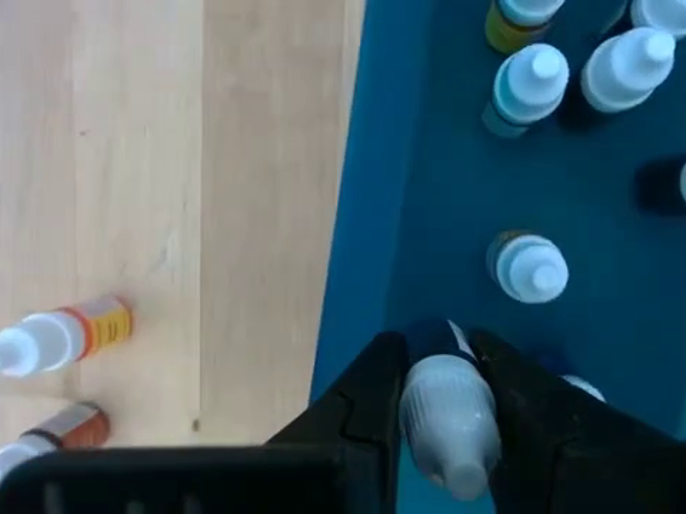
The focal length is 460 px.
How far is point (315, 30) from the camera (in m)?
0.15
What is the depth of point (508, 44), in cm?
13.7
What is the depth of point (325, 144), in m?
0.16
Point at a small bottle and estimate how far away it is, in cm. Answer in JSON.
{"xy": [60, 336], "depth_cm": 13.7}
